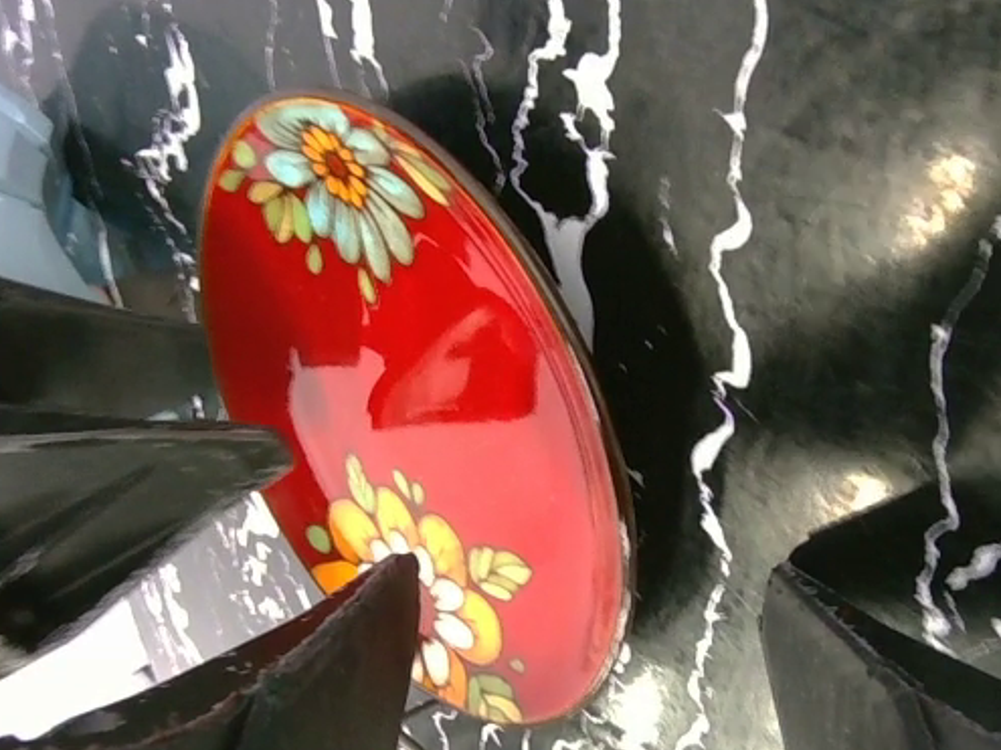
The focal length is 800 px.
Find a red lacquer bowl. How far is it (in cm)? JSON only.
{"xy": [389, 326], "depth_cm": 19.2}
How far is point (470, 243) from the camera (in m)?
0.157
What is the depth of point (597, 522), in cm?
15.1
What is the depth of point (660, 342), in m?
0.148
